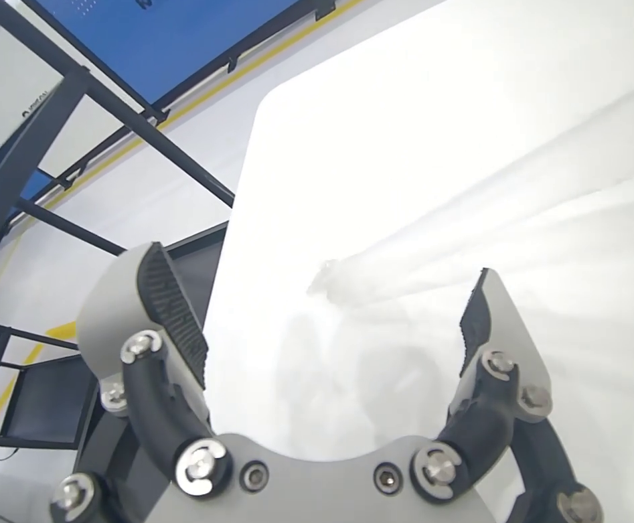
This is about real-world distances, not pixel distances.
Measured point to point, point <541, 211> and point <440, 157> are 8 cm apart.
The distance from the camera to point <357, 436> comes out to 17 cm.
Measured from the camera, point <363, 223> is 23 cm away.
